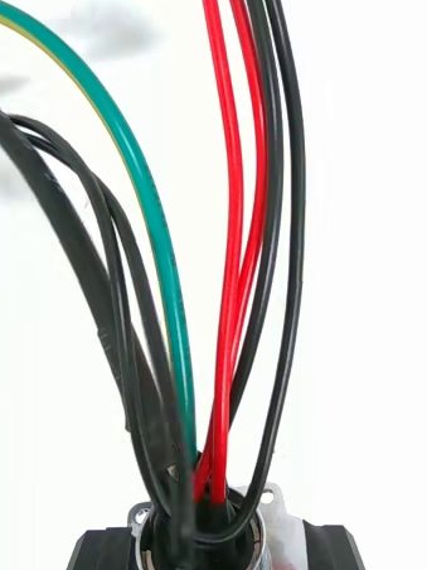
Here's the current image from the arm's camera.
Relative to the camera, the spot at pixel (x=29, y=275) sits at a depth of 6 in.
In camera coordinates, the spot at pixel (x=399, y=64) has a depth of 5 in.
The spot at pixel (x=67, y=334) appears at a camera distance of 6 in.
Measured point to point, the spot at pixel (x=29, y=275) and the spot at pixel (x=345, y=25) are 4 in apart.
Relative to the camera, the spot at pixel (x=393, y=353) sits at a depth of 6 in.
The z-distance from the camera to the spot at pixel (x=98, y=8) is 5 in.
